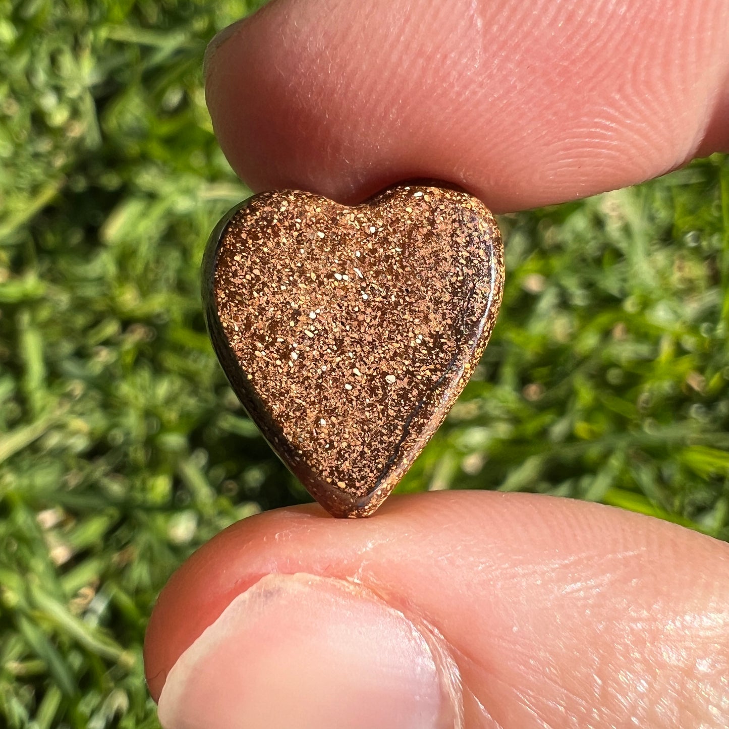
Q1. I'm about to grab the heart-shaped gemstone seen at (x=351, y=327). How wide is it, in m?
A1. 0.014 metres

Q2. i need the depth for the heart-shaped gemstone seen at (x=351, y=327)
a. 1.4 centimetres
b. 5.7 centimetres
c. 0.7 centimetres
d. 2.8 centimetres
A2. b

